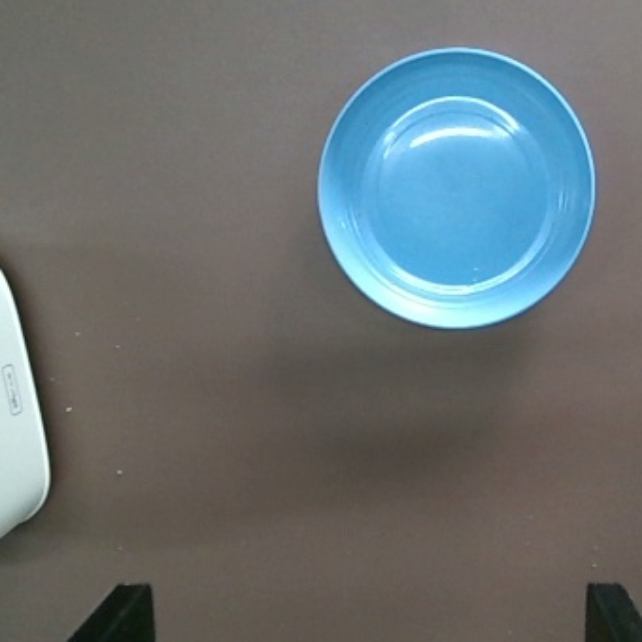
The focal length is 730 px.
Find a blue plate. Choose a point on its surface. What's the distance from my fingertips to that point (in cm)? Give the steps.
Where the fingertips would meet: pixel (374, 598), depth ≈ 16.4 cm
Blue plate: pixel (457, 163), depth ≈ 53.9 cm
Ahead = object depth − fingertip depth = 53.9 − 16.4 = 37.5 cm
Right of the fingertips ≈ 3.8 cm
Down from the fingertips ≈ -17.9 cm
Distance = √(ahead² + right² + down²) = √(37.5² + 3.8² + (-17.9)²) = 41.7 cm
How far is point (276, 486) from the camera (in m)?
0.594
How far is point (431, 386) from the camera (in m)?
0.577
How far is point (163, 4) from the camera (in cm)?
52.4
